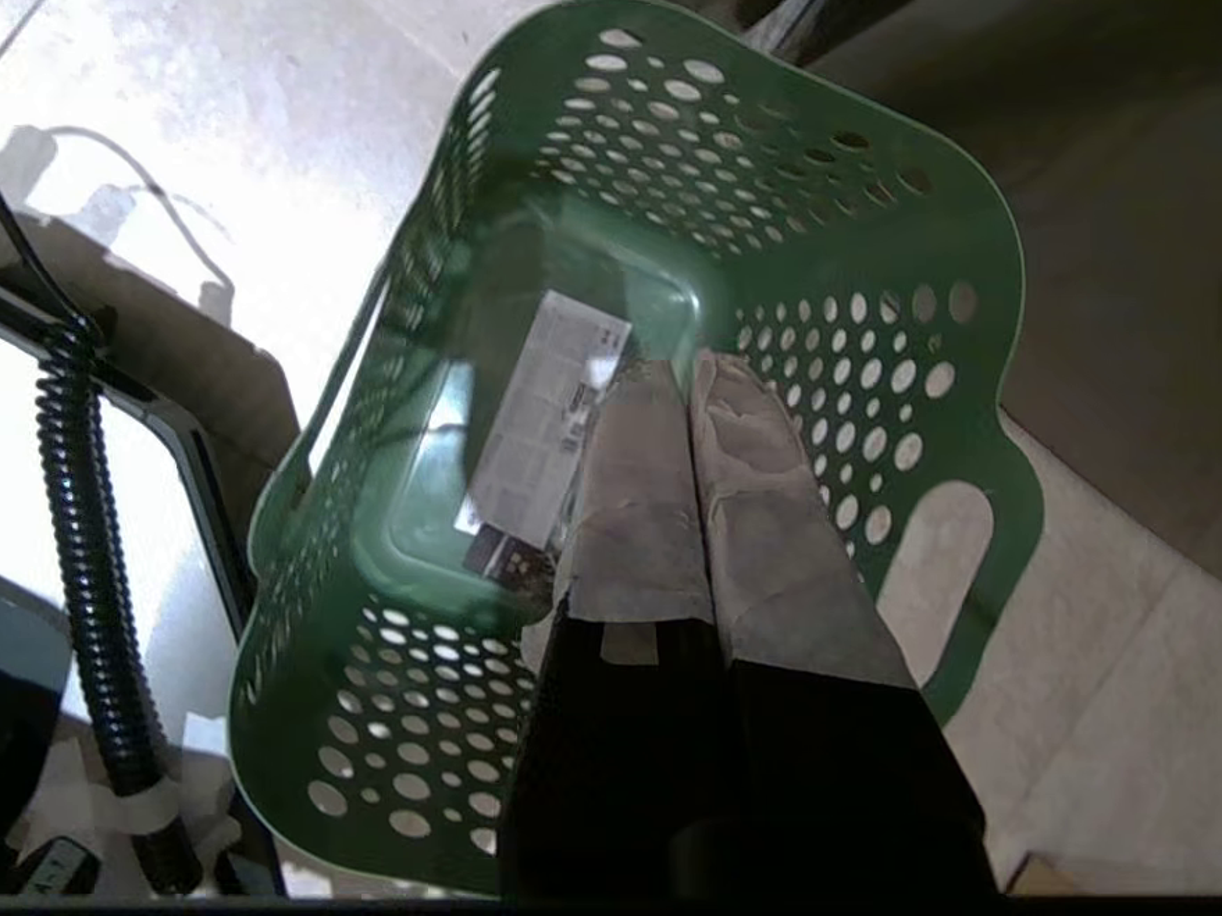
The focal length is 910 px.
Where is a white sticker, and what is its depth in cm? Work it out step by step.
Pixel: (566, 364)
Opposite edges: (501, 529), (589, 305)
Apparent size = √((589 − 501)² + (529 − 305)²) = 241 px
Actual size ≈ 17.3 cm
Depth = focal length × actual size / apparent size = 910 × 17.3 / 241 = 65.3 cm
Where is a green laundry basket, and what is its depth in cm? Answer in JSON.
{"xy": [832, 211], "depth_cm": 48.9}
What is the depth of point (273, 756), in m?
0.399
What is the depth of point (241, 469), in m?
0.612
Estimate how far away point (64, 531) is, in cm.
36.6
